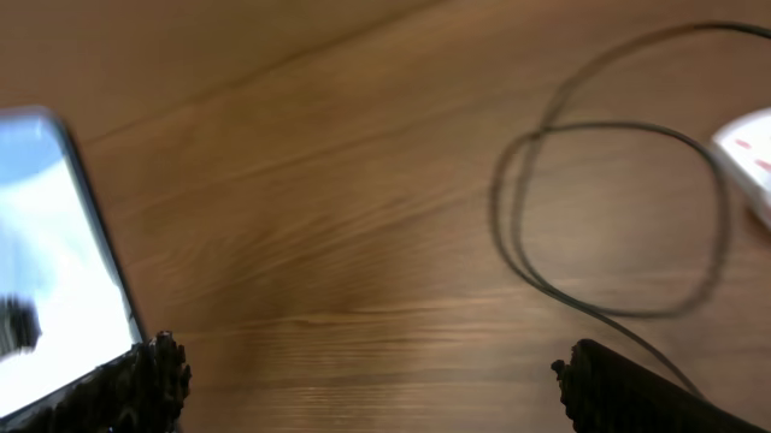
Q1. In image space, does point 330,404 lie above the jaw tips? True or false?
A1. False.

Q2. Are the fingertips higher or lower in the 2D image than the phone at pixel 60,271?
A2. The fingertips are lower in the 2D image.

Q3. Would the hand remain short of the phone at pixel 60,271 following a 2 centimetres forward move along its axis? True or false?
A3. true

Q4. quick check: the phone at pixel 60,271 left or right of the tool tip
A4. Left, no doubt.

